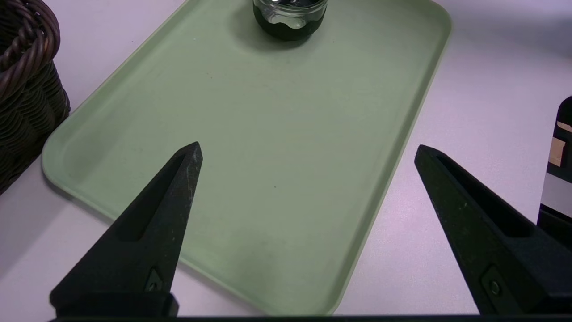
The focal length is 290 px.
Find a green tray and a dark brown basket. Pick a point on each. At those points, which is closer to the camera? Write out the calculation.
Green tray: at (268, 179), depth ~ 25.2 cm
Dark brown basket: at (27, 89), depth ~ 17.6 cm
Depths: 17.6 < 25.2
Answer: dark brown basket
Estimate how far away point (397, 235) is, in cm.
24.8
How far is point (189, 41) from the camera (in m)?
0.298
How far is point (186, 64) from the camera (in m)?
0.287
